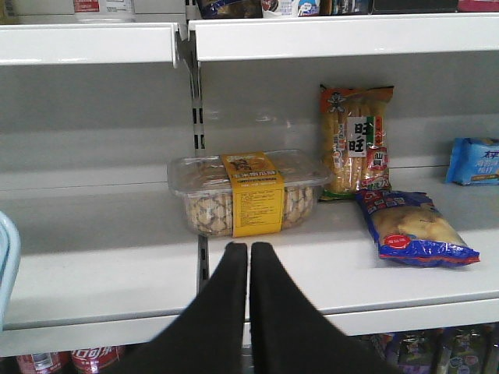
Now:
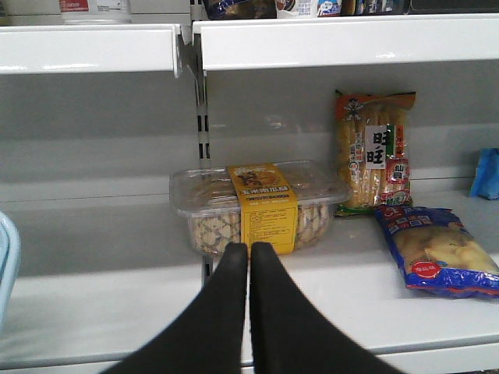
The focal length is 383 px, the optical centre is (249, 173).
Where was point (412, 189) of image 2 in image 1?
[392, 176]
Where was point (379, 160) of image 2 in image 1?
[360, 149]
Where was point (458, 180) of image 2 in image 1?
[435, 168]
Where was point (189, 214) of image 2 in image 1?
[185, 195]
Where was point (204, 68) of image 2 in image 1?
[199, 60]
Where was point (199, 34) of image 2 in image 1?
[194, 31]
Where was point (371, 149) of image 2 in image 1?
[353, 138]
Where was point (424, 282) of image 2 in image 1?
[395, 252]
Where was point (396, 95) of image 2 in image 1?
[375, 89]
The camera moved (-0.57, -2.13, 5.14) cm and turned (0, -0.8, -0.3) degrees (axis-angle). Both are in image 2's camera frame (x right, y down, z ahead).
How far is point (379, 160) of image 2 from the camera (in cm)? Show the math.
Same point in image 1: (360, 149)
Lens distortion: small
With the camera's turn undone = (360, 149) rotated by (0, 0.8, 0.3) degrees = (366, 149)
Shift in x = 366 − 379 = -13 px
Pixels from centre = 366 − 249 = 117 px
Depth = (focal length × move right − pixels from centre × move ahead) ÷ shift = (383 × (-0.57) − 117 × 5.14) ÷ (-13) = (-218.31 − 601.38) ÷ (-13) = -819.69 ÷ (-13) = 63.1 cm
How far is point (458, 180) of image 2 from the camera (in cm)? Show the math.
Same point in image 1: (435, 168)
Lens distortion: small
With the camera's turn undone = (435, 168) rotated by (0, 0.8, 0.3) degrees = (442, 169)
Shift in x = 442 − 458 = -16 px
Pixels from centre = 442 − 249 = 193 px
Depth = (focal length × move right − pixels from centre × move ahead) ÷ shift = (383 × (-0.57) − 193 × 5.14) ÷ (-16) = (-218.31 − 992.02) ÷ (-16) = -1210.33 ÷ (-16) = 75.6 cm
